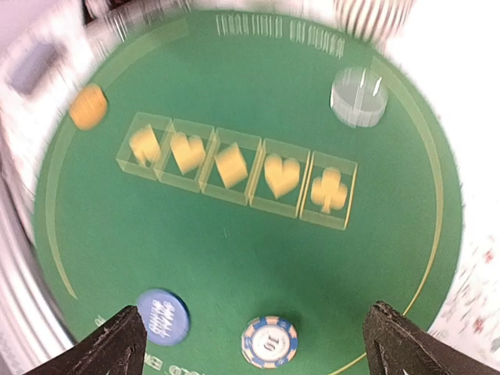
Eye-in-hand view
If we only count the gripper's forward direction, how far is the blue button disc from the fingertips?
Around 7.5cm to go.
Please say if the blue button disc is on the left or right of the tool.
Left, I think.
